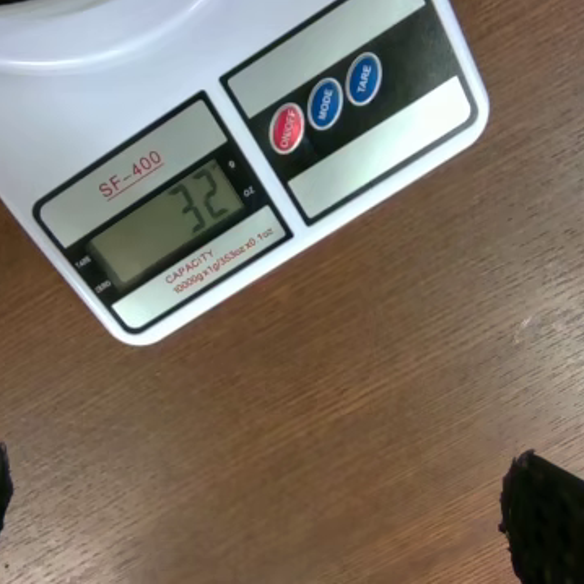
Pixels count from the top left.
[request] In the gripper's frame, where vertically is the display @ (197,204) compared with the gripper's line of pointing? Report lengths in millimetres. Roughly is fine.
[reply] 21 mm up
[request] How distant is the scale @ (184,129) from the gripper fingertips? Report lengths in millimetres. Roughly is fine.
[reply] 115 mm
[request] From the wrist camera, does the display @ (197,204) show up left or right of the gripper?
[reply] left
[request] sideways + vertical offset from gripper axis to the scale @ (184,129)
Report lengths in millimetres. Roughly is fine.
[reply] 25 mm left and 45 mm up
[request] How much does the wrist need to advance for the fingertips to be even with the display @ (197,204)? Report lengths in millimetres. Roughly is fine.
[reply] 100 mm
